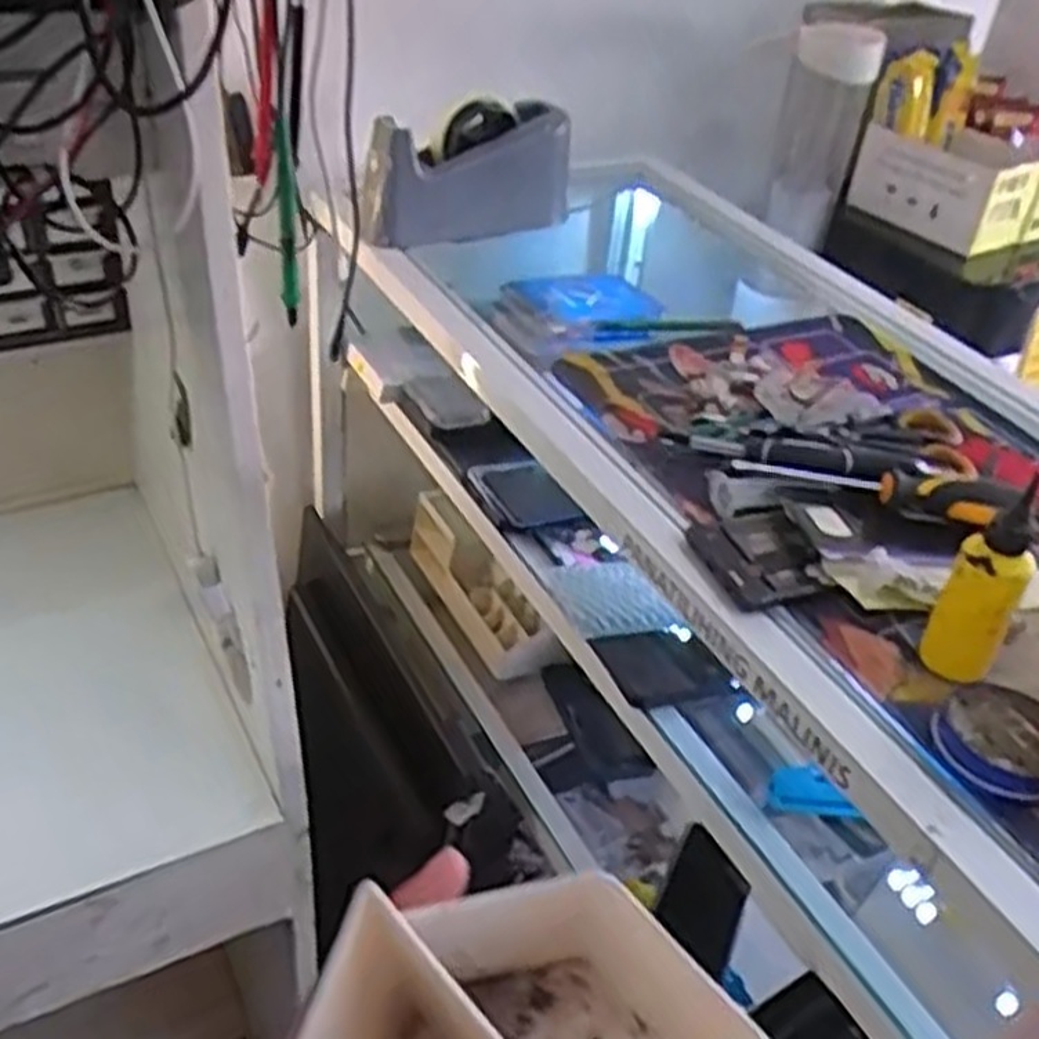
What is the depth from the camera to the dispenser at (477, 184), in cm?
98.2
